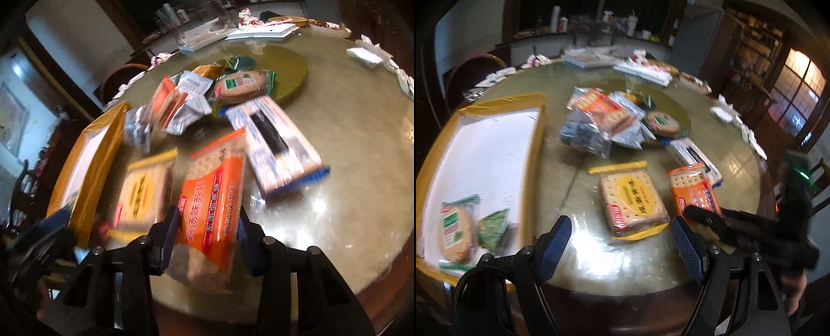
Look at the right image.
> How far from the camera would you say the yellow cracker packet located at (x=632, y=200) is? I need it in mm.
Maybe 165mm.
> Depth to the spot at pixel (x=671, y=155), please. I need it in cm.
Looks like 28.9cm.
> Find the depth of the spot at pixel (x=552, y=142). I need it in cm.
Close to 25.7cm.
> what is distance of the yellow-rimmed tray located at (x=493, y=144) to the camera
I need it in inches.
7.4in from the camera.
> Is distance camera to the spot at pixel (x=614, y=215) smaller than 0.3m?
yes
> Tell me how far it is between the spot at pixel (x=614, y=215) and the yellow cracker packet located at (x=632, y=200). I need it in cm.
I get 2.5cm.
